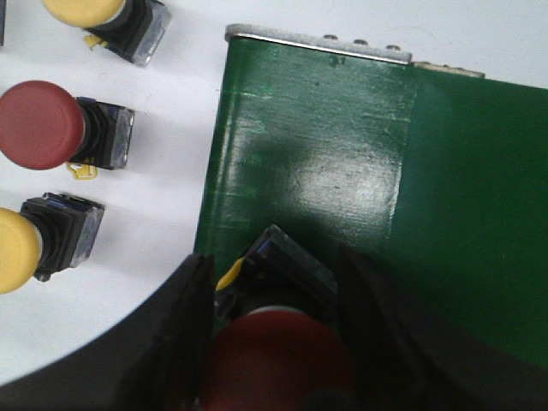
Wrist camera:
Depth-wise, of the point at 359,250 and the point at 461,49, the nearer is the point at 359,250.
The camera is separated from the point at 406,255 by 18.6 cm.
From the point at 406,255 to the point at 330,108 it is 7.3 cm.
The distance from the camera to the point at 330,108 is 18.3 cm.
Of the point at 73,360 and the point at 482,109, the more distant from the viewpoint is the point at 482,109.
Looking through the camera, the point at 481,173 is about 18.3 cm away.
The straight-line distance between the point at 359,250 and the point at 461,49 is 14.4 cm.
